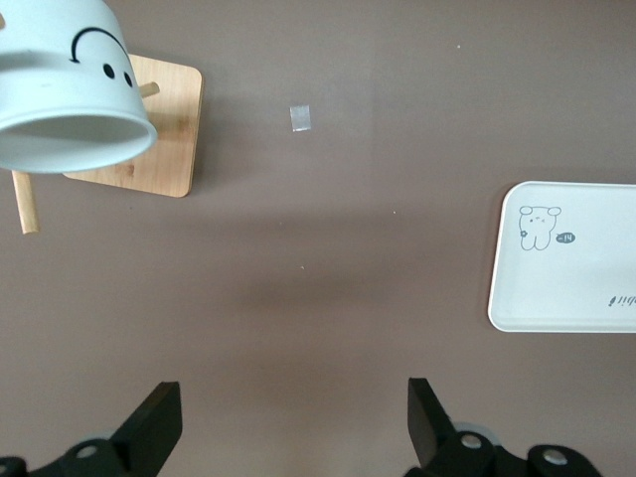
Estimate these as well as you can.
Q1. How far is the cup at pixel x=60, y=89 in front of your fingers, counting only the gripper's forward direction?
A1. 0.050 metres

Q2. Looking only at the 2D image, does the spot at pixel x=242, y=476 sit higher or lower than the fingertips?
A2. lower

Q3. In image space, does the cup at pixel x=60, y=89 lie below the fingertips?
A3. no

